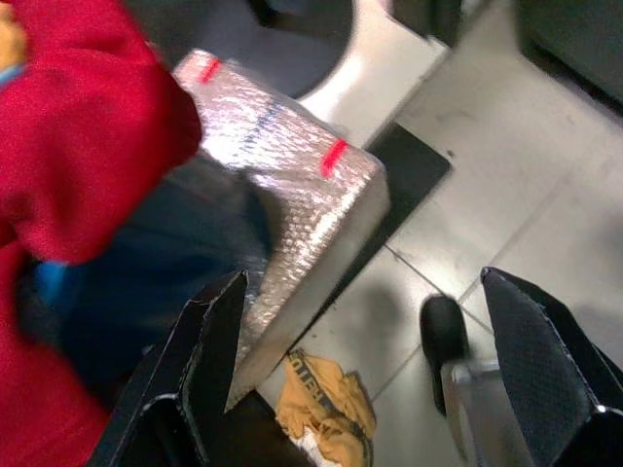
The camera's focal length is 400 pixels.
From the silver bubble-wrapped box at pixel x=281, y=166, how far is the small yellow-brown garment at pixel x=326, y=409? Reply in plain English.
The silver bubble-wrapped box at pixel x=281, y=166 and the small yellow-brown garment at pixel x=326, y=409 are 428 millimetres apart.
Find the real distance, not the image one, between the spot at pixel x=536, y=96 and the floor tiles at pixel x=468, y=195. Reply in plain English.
The direct distance between the spot at pixel x=536, y=96 and the floor tiles at pixel x=468, y=195 works out to 213 millimetres.
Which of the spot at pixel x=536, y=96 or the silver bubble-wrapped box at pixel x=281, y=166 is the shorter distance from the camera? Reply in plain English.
In the comparison between the spot at pixel x=536, y=96 and the silver bubble-wrapped box at pixel x=281, y=166, the closer to the camera is the silver bubble-wrapped box at pixel x=281, y=166.
